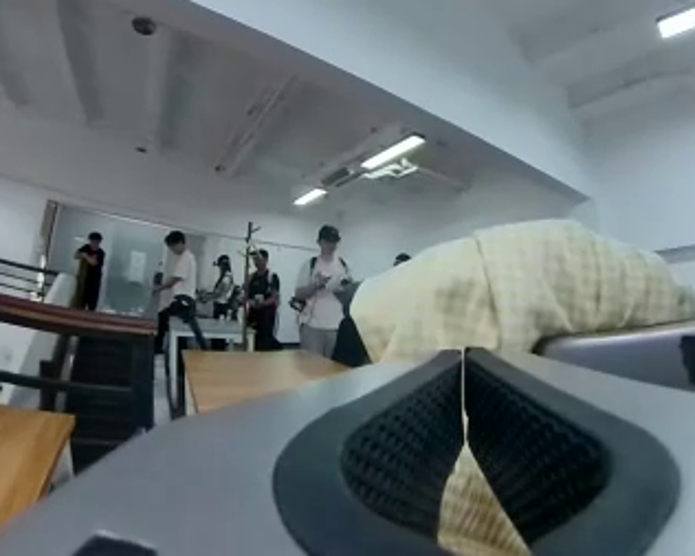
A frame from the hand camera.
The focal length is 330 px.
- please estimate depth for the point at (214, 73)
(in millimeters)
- 3293 millimeters
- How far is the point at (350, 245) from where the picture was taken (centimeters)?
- 609 centimeters
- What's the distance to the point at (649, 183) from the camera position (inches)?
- 82 inches
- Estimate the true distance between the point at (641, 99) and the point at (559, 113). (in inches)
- 35 inches
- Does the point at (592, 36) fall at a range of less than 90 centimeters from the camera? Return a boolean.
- false
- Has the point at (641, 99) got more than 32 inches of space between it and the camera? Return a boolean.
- true
